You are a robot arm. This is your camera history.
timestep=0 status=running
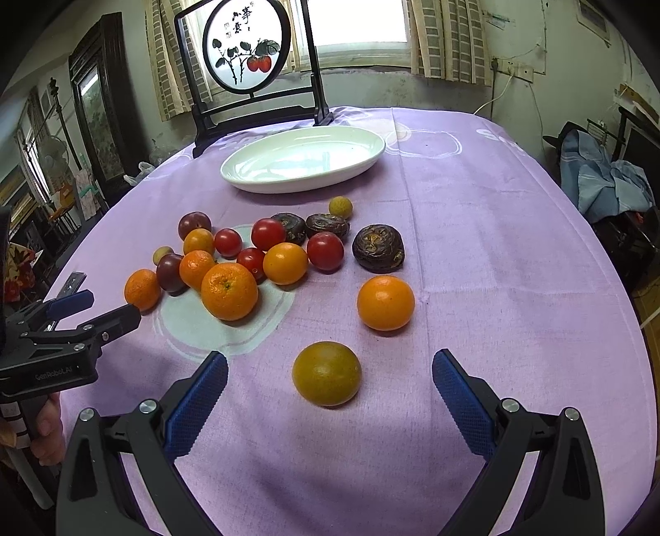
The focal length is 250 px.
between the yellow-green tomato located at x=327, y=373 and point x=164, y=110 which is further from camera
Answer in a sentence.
Point x=164, y=110 is the more distant one.

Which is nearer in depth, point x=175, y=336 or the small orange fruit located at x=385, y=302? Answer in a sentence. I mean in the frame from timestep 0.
The small orange fruit located at x=385, y=302 is closer to the camera.

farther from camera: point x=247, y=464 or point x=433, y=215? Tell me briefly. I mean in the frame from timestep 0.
Point x=433, y=215, I'd say.

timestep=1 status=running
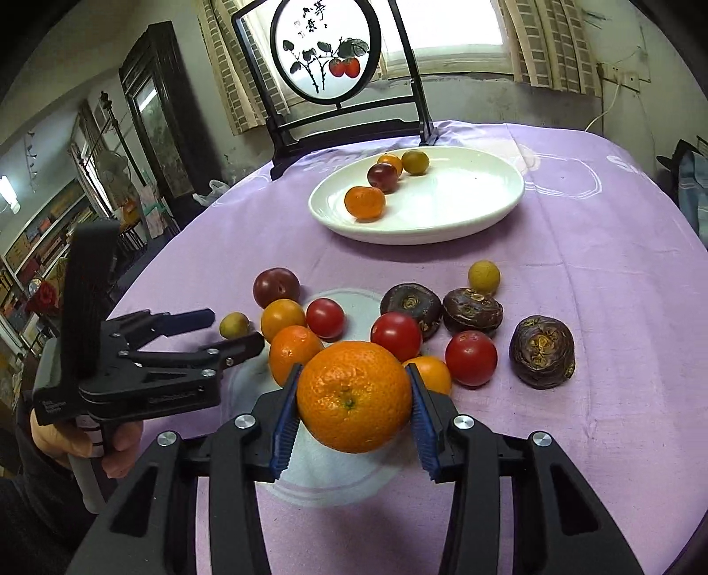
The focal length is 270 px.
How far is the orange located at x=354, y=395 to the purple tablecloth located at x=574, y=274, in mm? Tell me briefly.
About 210 millimetres apart.

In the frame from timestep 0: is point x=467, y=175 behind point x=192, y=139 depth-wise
No

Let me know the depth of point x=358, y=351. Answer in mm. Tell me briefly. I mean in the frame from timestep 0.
Depth: 166 millimetres.

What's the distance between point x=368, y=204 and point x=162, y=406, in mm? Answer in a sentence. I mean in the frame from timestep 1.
It comes to 254 millimetres.

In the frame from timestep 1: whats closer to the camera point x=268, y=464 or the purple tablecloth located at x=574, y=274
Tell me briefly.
Should be point x=268, y=464.

